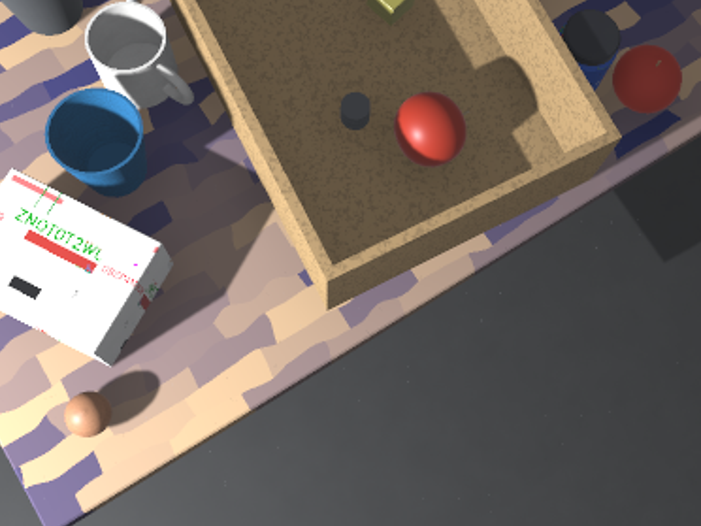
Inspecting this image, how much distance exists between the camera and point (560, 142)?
40.13 inches

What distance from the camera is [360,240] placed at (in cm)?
99.5

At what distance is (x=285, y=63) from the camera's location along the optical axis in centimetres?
104.0

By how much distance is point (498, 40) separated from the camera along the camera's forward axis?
105.1cm

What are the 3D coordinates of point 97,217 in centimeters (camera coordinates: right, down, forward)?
(-22.2, -4.1, 92.1)

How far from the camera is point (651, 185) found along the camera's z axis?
6.223 ft

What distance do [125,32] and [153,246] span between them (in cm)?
24.0

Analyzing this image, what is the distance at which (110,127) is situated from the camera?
0.986m

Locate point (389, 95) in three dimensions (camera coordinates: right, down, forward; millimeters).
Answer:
(40, -173, 1034)

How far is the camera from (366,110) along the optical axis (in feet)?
3.277

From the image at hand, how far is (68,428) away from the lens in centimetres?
92.7
